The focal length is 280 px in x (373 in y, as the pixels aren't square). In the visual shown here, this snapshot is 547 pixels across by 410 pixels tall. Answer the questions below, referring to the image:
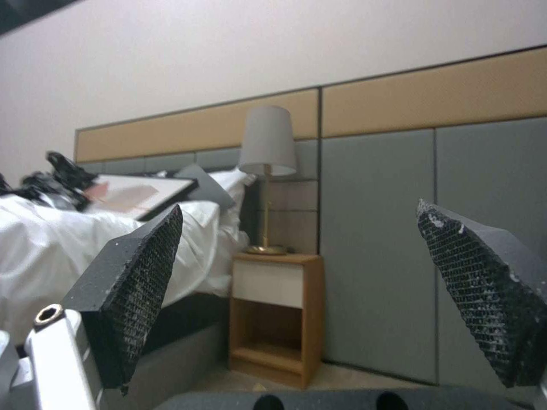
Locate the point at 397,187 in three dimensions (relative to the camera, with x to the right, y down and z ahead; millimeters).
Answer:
(600, -61, 1340)

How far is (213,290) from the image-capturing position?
1236mm

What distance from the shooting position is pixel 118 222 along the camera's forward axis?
0.856 meters

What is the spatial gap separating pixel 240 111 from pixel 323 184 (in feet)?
2.088

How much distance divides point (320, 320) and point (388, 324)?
1.061ft

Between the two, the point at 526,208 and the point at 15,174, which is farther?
the point at 15,174

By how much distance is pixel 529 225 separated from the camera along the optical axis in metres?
1.128

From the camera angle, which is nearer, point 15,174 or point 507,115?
point 507,115

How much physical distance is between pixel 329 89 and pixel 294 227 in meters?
0.599

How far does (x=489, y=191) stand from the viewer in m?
1.190

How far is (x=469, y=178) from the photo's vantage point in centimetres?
122.3

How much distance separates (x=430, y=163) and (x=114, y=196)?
1.494 metres

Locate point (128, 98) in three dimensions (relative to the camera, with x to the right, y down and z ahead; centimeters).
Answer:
(-112.8, -61.6, 214.9)

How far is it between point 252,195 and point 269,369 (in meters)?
0.715

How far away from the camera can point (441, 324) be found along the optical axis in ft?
4.041

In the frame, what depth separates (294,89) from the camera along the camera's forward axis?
160.8cm

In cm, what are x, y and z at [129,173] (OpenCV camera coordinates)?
(-108.6, -17.1, 207.9)

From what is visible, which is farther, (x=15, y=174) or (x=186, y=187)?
(x=15, y=174)

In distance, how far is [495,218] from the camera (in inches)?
46.22

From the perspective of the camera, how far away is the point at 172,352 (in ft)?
3.388

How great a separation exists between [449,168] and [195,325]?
1.257 m
